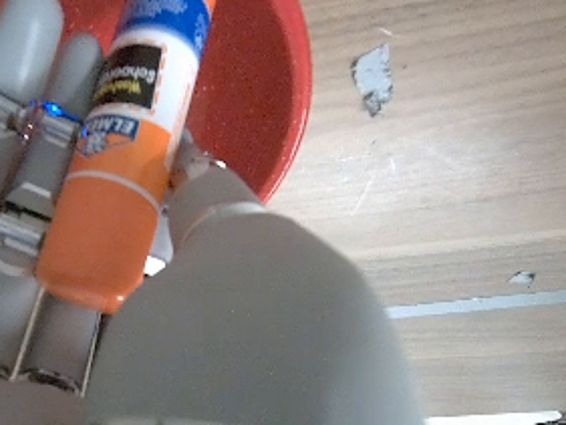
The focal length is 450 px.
The actual distance between the point at 363,55 and the point at 550,357 is close to 40cm.
Of the two, the point at 363,198 and the point at 363,55, the farther is the point at 363,198.
Between the point at 466,291 and the point at 428,375, the lens is nearest to the point at 466,291.
distance from the point at 363,198 to the point at 462,317 is roughly 18cm
